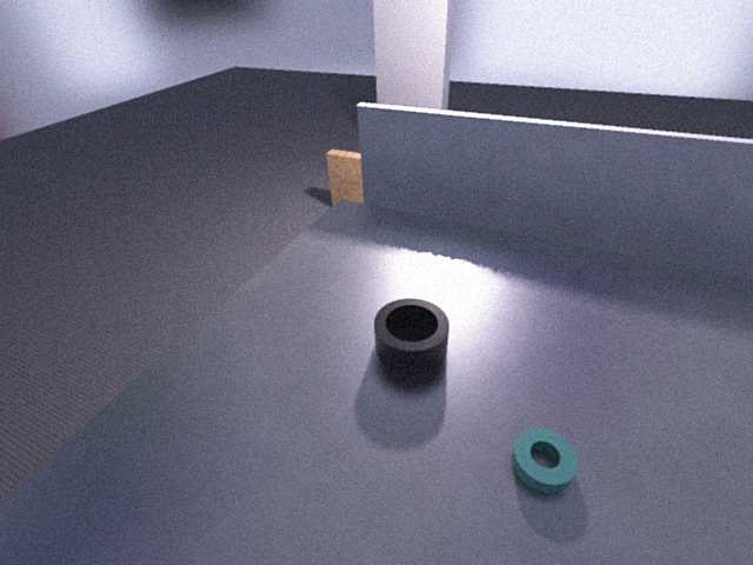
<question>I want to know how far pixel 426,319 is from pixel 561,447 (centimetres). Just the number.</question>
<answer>24.6</answer>
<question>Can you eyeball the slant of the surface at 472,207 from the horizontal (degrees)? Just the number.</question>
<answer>90</answer>
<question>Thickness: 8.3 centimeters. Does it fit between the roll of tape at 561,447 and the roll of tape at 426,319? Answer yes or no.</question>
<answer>yes</answer>
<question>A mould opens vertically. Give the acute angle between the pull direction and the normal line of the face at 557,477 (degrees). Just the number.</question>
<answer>1</answer>
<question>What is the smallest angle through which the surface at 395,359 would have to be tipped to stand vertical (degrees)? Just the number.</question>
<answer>0</answer>
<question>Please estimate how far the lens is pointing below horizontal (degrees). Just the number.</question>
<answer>39</answer>
